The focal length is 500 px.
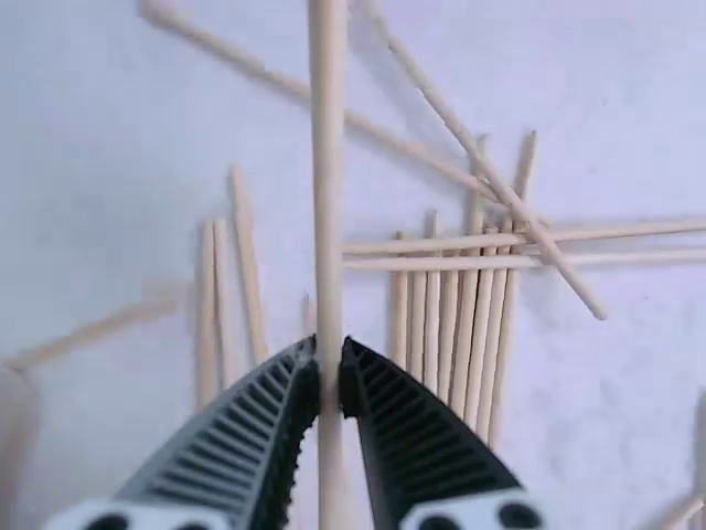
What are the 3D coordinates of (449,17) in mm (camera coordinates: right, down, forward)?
(43, -99, 206)

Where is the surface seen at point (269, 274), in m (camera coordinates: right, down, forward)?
(-0.031, 0.006, 0.212)

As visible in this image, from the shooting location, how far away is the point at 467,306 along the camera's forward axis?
217mm

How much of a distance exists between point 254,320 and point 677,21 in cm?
21.9

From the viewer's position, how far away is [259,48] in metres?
0.201

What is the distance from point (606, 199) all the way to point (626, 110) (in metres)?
0.038

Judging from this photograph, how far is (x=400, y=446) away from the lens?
9.8 centimetres

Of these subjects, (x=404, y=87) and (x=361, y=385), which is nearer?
(x=361, y=385)

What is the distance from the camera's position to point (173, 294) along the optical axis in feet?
0.693

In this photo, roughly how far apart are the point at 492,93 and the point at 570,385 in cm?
13.2

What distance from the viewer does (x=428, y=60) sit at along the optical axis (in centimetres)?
20.5

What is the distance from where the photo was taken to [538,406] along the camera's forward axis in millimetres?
224

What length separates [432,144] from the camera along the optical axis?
0.686 ft

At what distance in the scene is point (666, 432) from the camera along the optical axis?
8.80 inches

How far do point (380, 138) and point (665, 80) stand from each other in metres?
0.123

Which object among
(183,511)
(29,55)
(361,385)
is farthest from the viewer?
(29,55)

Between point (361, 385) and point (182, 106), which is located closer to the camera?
point (361, 385)
